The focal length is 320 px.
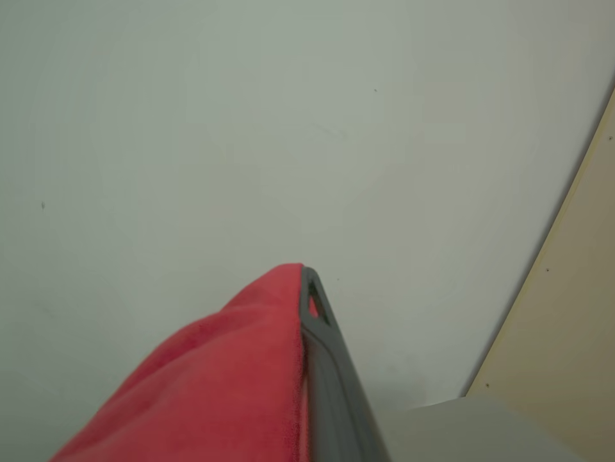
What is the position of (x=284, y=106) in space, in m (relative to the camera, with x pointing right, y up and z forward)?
(-0.029, 0.152, 0.394)

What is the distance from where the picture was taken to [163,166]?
0.38 m

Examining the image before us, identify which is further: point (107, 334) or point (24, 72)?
point (107, 334)

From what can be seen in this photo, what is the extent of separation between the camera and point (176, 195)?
39.0 centimetres

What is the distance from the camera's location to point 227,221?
0.42 meters

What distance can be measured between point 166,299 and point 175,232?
0.318ft

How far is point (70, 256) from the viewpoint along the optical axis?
1.211 feet

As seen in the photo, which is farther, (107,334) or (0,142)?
(107,334)

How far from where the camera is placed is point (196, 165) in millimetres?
386

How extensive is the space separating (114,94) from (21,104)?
0.333 ft

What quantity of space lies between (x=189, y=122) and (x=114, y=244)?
0.576 feet

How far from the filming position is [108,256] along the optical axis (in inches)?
15.11

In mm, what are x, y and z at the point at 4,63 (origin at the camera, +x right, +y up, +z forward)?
(-319, 177, 319)

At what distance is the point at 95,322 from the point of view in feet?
1.29

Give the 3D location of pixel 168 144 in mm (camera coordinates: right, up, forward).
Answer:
(-163, 101, 371)

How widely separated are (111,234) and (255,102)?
0.779ft

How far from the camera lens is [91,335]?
39.7 centimetres

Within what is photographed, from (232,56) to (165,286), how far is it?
0.29 meters

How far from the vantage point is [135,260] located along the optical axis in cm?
39.5

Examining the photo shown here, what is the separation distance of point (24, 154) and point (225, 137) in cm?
22.3
